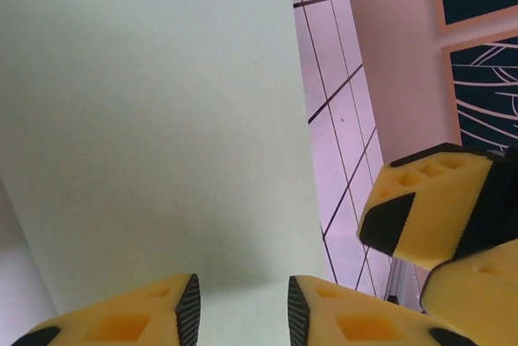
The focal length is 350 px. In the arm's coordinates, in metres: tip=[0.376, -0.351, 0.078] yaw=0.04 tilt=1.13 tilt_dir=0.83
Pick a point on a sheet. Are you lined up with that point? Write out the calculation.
Sheet: pixel (154, 110)
Going straight down, the gripper lands at: (218, 288)
Gap right in the picture ≈ -0.024 m
Gap up in the picture ≈ 0.047 m
Picture right, in the arm's axes = (cos(yaw), sin(yaw)) = (cos(0.04), sin(0.04)) = (0.999, 0.040)
Picture up, in the arm's axes = (-sin(yaw), cos(yaw)) = (-0.040, 0.999)
Move = gap right * picture right + gap up * picture up = -0.024 * (0.999, 0.040) + 0.047 * (-0.040, 0.999) = (-0.026, 0.046) m
Goal = tip + move = (0.376, -0.351) + (-0.026, 0.046) = (0.350, -0.305) m
Length of the move = sqrt((-0.026)^2 + 0.046^2) = 0.053 m
Lined up (within 0.02 m)? 0.053 >= 0.02, so no
